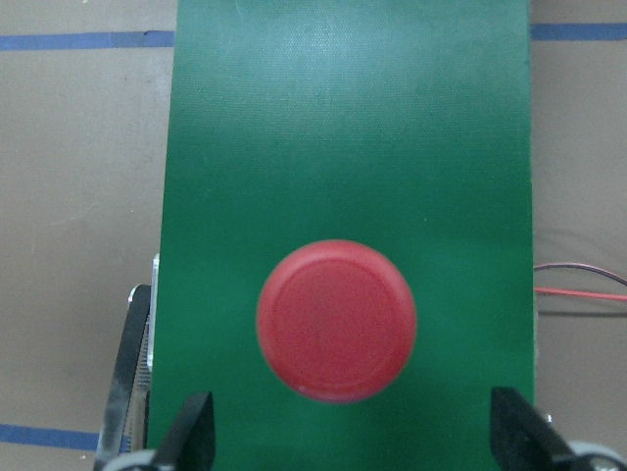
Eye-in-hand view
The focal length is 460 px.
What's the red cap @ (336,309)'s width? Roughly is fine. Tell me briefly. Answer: Measured across, the red cap @ (336,309) comes to 2in.
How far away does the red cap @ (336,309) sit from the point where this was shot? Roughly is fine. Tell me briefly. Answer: From where the picture was taken, the red cap @ (336,309) is about 6in away.
